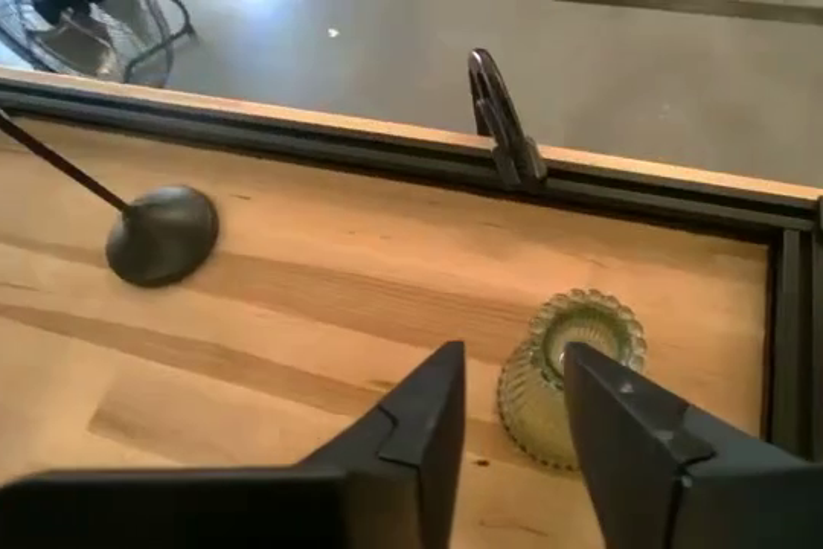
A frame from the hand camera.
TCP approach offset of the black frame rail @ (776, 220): 14.9cm
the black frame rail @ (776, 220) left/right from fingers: 14.2cm to the right
